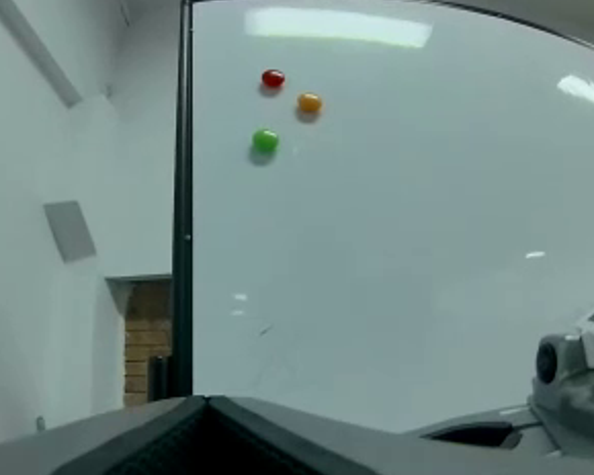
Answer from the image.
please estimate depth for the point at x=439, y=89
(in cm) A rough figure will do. About 41 centimetres
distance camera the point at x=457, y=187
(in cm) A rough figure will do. About 36 centimetres
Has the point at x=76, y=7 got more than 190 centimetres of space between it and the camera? No
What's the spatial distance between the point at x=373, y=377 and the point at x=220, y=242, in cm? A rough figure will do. About 19 centimetres
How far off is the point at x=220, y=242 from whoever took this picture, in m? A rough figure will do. About 0.29 metres
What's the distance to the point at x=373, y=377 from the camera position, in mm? About 270 millimetres
